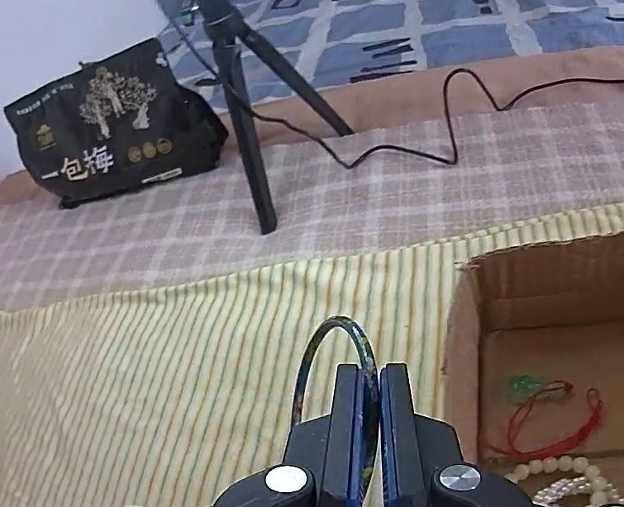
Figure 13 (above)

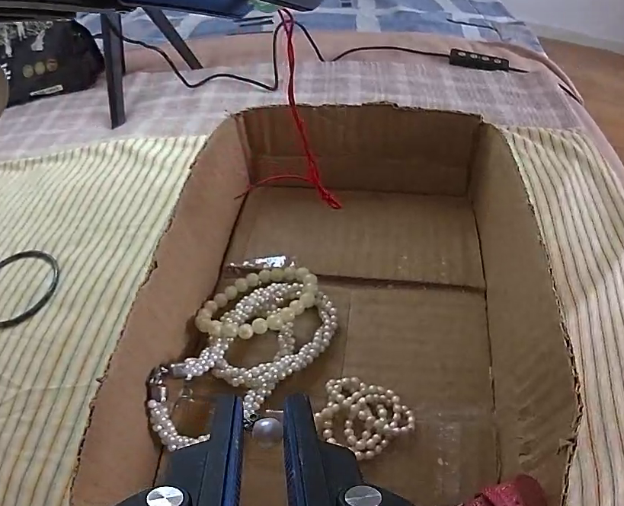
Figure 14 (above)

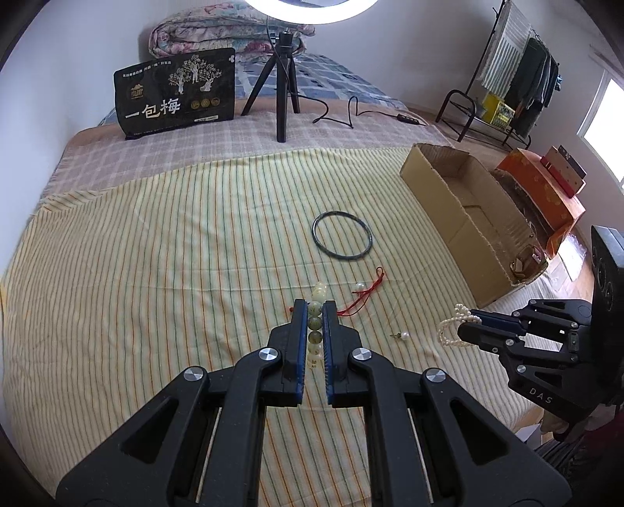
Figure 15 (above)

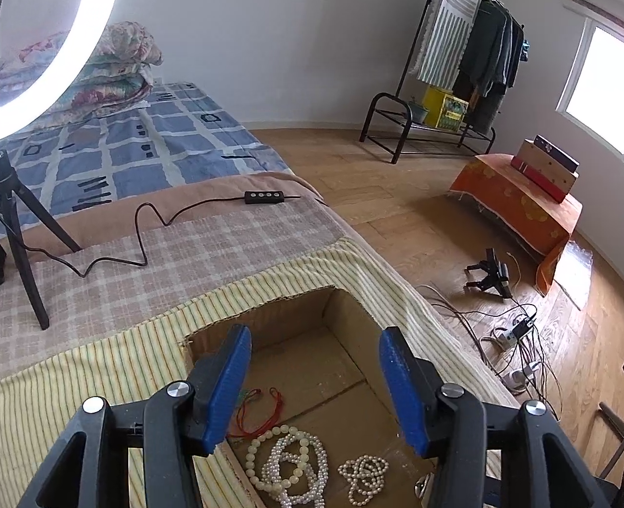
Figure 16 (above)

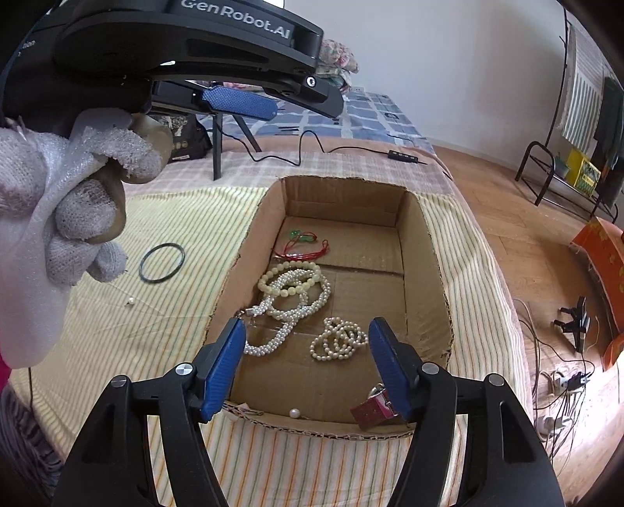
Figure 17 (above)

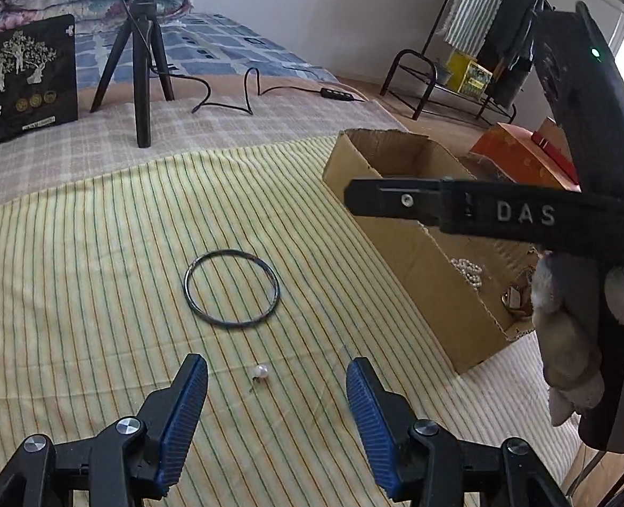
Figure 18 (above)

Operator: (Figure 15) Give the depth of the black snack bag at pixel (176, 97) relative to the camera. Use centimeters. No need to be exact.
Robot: 32 centimeters.
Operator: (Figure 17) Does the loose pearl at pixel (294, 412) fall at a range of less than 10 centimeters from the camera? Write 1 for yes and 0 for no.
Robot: 0
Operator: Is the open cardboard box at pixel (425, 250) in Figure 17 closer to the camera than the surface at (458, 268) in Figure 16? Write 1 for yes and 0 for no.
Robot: 1
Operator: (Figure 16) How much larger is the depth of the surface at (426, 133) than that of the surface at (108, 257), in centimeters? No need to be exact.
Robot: 191 centimeters.
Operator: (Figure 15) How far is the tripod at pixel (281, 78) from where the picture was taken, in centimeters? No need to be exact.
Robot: 33 centimeters.
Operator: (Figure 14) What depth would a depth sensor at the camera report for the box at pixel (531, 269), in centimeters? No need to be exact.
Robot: 20 centimeters.
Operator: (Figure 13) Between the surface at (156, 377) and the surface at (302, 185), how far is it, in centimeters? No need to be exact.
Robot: 20 centimeters.
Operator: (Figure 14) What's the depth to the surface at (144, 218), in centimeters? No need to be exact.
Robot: 32 centimeters.
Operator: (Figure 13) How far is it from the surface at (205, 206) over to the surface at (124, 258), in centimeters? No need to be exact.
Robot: 9 centimeters.
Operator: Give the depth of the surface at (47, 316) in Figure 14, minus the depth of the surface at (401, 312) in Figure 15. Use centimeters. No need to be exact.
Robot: 3 centimeters.
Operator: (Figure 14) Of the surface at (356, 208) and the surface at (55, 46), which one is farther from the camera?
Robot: The surface at (55, 46).
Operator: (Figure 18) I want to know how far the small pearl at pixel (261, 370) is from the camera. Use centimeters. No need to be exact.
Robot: 19 centimeters.
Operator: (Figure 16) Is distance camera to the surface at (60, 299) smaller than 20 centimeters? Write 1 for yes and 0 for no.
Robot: 0
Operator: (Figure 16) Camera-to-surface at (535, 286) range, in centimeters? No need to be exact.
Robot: 112 centimeters.
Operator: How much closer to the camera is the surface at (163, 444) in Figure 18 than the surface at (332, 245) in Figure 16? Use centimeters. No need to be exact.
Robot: 38 centimeters.
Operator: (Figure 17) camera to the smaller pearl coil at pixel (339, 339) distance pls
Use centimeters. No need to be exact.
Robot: 20 centimeters.
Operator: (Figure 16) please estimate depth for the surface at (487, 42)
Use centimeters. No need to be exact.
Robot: 138 centimeters.
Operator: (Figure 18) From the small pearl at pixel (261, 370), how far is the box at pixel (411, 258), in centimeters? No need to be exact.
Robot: 16 centimeters.
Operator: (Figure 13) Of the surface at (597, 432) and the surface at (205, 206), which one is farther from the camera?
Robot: The surface at (205, 206).
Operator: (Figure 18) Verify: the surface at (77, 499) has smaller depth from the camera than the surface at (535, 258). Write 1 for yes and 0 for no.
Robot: 1
